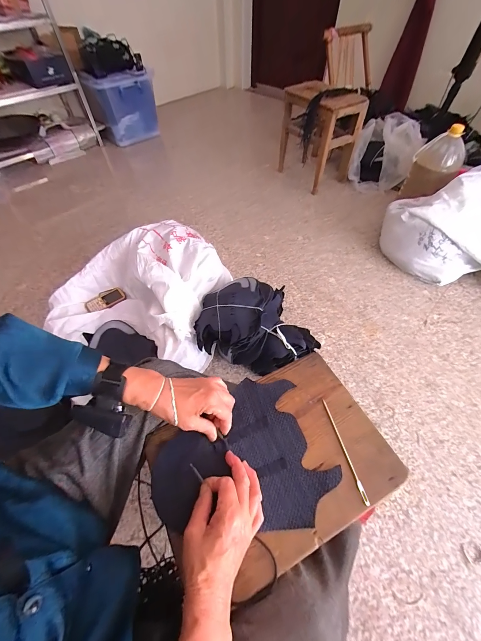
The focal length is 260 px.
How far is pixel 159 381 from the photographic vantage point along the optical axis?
0.366 metres

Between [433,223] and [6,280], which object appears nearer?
[433,223]

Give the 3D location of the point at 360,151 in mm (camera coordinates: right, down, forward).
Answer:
(660, -932, 1454)

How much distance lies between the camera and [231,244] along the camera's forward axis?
1.287 metres

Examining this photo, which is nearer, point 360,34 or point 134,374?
point 134,374

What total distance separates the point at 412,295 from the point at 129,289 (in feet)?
3.685

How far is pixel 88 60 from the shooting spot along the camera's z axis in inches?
55.34

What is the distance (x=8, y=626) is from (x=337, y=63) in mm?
2174

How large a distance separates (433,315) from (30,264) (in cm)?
181.0

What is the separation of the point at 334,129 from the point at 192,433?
5.032 feet

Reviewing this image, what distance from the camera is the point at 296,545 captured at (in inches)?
13.15

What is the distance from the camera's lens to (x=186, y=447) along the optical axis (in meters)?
0.406

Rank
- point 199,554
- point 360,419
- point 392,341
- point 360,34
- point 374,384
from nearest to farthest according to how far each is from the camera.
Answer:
point 199,554, point 360,419, point 374,384, point 392,341, point 360,34

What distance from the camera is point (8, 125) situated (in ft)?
5.264

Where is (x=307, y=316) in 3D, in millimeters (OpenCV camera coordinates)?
(265, -17, 1044)

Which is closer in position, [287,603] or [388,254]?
[287,603]

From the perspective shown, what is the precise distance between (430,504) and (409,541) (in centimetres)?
11.2

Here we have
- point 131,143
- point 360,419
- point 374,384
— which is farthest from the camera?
point 131,143

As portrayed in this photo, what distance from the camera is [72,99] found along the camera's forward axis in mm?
1837

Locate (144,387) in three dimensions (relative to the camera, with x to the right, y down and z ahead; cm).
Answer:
(-12.8, 8.9, 35.0)

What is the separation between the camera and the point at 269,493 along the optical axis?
369mm

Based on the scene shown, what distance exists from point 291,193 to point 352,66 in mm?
797

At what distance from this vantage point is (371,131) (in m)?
1.426
